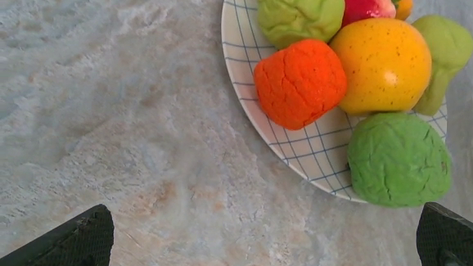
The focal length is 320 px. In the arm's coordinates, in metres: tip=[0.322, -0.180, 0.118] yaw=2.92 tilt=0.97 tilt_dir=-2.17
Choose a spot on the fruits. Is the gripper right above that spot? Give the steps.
Fruits: pixel (360, 51)
Going straight down, the gripper lands at: (172, 233)
Gap right in the picture ≈ 0.101 m
Gap up in the picture ≈ 0.116 m
Picture right, in the arm's axes = (cos(yaw), sin(yaw)) = (cos(2.92), sin(2.92)) = (-0.976, 0.220)
Picture up, in the arm's axes = (-sin(yaw), cos(yaw)) = (-0.220, -0.976)
Move = gap right · picture right + gap up · picture up = 0.101 · (-0.976, 0.220) + 0.116 · (-0.220, -0.976) = (-0.124, -0.091) m
Goal = tip + move = (0.322, -0.180) + (-0.124, -0.091) = (0.198, -0.271) m
Length of the move = √((-0.124)² + (-0.091)²) = 0.154 m
Lined up (within 0.02 m)? 0.154 ≥ 0.02, so no
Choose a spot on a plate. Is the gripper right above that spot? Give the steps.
Plate: pixel (238, 24)
Going straight down, the gripper lands at: (172, 233)
Gap right in the picture ≈ 0.033 m
Gap up in the picture ≈ 0.154 m
Picture right, in the arm's axes = (cos(yaw), sin(yaw)) = (cos(2.92), sin(2.92)) = (-0.976, 0.220)
Picture up, in the arm's axes = (-sin(yaw), cos(yaw)) = (-0.220, -0.976)
Move = gap right · picture right + gap up · picture up = 0.033 · (-0.976, 0.220) + 0.154 · (-0.220, -0.976) = (-0.066, -0.143) m
Goal = tip + move = (0.322, -0.180) + (-0.066, -0.143) = (0.256, -0.323) m
Length of the move = √((-0.066)² + (-0.143)²) = 0.157 m
Lined up (within 0.02 m)? 0.157 ≥ 0.02, so no
